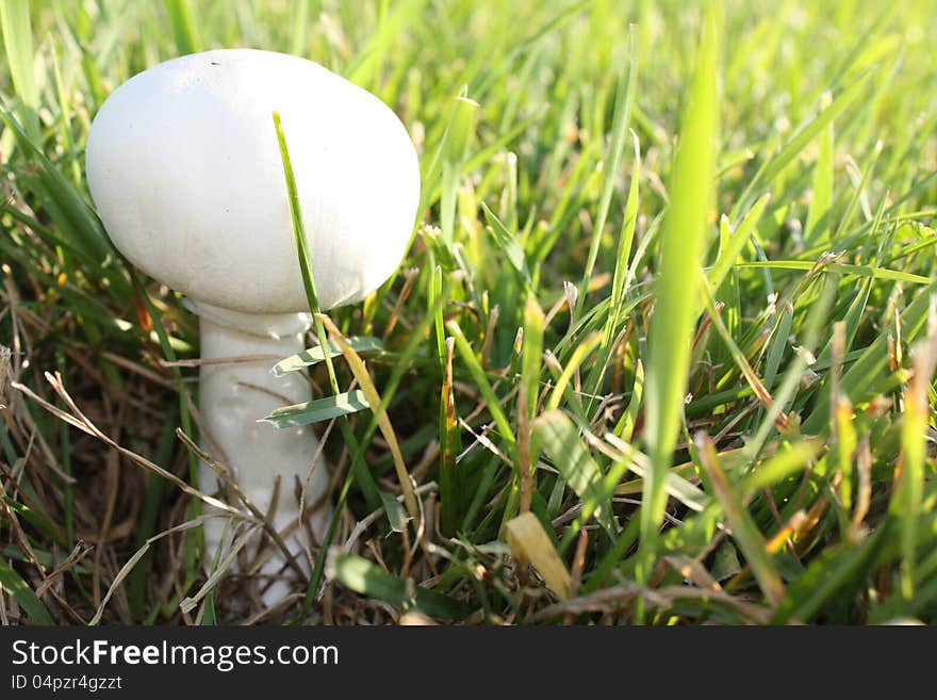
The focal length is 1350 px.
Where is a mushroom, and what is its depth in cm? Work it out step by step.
Position in the image: (244, 237)
Opposite edges: (235, 49), (286, 590)
Apparent span = sqrt((286 - 235)**2 + (590 - 49)**2) = 543 px
Physical span ~ 8.1 cm
Distance from the camera = focal length * physical span / apparent span = 1350 * 8.1 / 543 = 20.1 cm
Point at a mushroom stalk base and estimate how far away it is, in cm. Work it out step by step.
Position in the image: (255, 438)
Opposite edges: (237, 312), (286, 593)
Apparent span = sqrt((286 - 237)**2 + (593 - 312)**2) = 285 px
Physical span ~ 4.9 cm
Distance from the camera = focal length * physical span / apparent span = 1350 * 4.9 / 285 = 23.2 cm
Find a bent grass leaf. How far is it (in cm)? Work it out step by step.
Position in the image: (319, 355)
Opposite edges: (270, 370), (380, 340)
Apparent span = sqrt((380 - 270)**2 + (370 - 340)**2) = 114 px
Physical span ~ 1.8 cm
Distance from the camera = focal length * physical span / apparent span = 1350 * 1.8 / 114 = 21.3 cm
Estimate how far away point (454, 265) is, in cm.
24.4
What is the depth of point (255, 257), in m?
0.199
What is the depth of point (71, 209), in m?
0.238
